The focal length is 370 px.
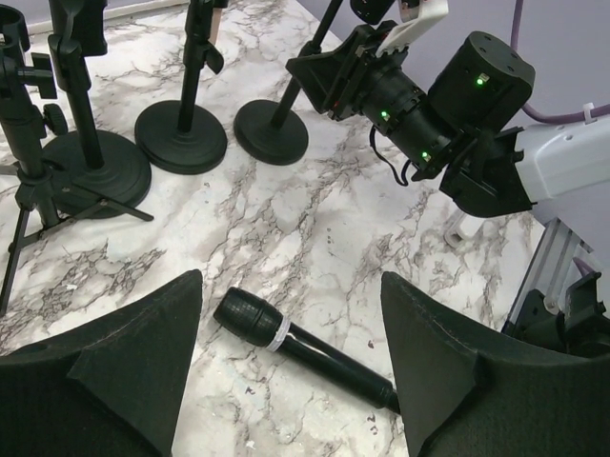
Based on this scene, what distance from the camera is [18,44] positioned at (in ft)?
0.759

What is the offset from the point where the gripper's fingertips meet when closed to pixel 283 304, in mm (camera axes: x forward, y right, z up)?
(275, -21, -62)

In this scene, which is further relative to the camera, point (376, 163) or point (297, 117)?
point (376, 163)

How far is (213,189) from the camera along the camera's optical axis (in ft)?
1.519

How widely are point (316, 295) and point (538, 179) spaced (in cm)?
25.8

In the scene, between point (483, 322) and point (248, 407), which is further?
point (483, 322)

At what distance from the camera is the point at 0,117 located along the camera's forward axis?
9.19 inches

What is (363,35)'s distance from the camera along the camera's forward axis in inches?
13.56

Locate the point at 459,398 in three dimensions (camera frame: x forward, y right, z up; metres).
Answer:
(0.074, 0.030, -0.033)

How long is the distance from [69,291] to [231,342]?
0.160m

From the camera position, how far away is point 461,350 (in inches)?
2.91

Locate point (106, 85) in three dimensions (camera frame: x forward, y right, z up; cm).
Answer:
(47.9, -26.1, 19.2)

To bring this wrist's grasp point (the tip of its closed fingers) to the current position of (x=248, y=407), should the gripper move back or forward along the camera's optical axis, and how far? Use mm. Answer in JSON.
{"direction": "forward", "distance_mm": 209}

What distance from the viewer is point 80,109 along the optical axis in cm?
32.2

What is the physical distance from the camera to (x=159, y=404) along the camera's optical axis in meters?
0.106

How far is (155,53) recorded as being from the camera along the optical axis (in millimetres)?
538

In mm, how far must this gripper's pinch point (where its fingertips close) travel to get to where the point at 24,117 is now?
219

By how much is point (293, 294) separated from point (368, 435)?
169 millimetres

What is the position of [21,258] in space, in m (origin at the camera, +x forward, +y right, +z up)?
(0.347, -0.269, -0.024)

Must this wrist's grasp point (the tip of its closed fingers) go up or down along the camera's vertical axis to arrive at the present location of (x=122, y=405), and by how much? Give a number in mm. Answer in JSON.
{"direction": "down", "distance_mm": 21}

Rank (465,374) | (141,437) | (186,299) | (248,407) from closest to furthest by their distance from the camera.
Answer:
(465,374)
(141,437)
(186,299)
(248,407)

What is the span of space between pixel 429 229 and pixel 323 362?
0.973 feet

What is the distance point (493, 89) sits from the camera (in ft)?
0.997

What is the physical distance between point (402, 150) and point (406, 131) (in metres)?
0.022

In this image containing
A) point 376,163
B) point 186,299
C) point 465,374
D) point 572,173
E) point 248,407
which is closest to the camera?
point 465,374

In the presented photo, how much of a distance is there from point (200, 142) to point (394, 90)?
0.243 meters

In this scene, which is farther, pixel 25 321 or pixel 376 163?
pixel 376 163
